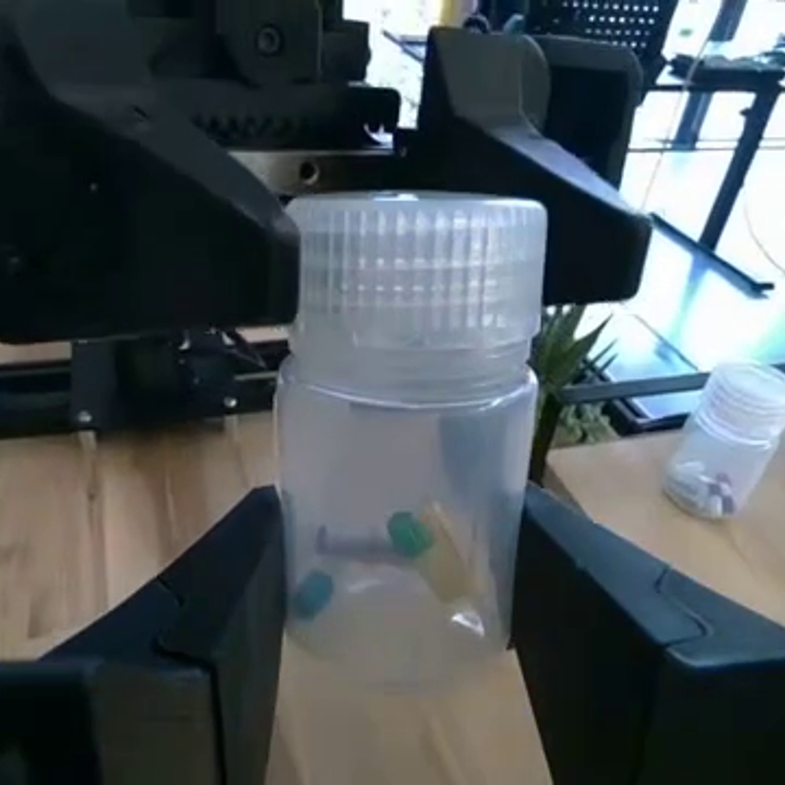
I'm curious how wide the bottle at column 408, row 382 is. ~0.032 m
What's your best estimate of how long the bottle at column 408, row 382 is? ~0.062 m
